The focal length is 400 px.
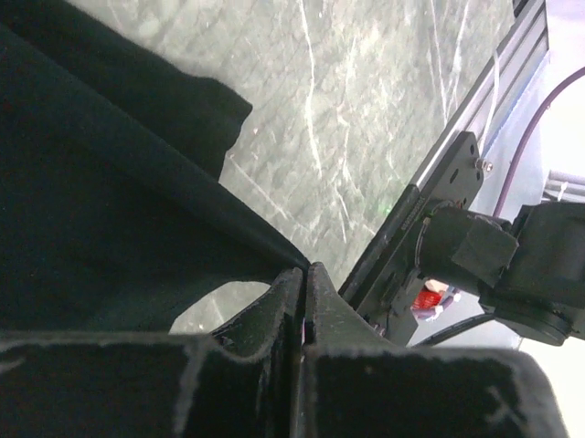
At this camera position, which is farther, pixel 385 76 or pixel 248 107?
pixel 385 76

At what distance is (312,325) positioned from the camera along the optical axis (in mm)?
86

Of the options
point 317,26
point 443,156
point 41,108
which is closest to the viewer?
point 41,108

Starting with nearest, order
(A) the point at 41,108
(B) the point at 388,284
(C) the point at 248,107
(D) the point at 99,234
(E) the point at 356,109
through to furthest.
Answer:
(A) the point at 41,108, (D) the point at 99,234, (C) the point at 248,107, (E) the point at 356,109, (B) the point at 388,284

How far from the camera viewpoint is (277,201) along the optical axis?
0.719 ft

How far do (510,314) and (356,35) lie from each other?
7.80 inches

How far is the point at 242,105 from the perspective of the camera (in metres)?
0.183

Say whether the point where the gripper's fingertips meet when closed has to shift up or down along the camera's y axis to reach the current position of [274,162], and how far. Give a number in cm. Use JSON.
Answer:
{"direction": "up", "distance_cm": 4.8}

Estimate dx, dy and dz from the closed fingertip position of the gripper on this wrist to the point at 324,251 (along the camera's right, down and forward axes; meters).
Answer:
(0.015, 0.003, 0.107)

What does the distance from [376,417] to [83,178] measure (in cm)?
14.9

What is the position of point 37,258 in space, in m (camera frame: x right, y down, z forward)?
(-0.091, 0.014, 0.147)

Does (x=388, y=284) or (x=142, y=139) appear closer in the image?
(x=142, y=139)

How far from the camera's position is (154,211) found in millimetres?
168

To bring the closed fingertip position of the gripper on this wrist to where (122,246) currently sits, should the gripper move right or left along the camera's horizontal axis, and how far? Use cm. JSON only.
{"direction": "left", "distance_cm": 7.4}

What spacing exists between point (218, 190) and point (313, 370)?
0.143m

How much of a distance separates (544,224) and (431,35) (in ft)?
0.506

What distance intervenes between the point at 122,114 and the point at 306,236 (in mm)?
127

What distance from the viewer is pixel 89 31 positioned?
0.462 ft

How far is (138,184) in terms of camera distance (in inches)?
6.36

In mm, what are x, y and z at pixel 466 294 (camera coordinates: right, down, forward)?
(200, 86, 437)

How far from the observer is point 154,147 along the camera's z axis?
155 mm

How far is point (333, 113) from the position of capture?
230 millimetres

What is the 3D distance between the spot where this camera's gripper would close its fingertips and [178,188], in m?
0.062

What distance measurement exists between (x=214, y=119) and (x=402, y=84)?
152mm

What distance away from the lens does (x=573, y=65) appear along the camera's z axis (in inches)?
16.61

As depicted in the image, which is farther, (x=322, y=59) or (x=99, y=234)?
(x=322, y=59)

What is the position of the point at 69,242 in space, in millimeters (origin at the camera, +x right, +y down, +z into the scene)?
(-82, 9, 153)
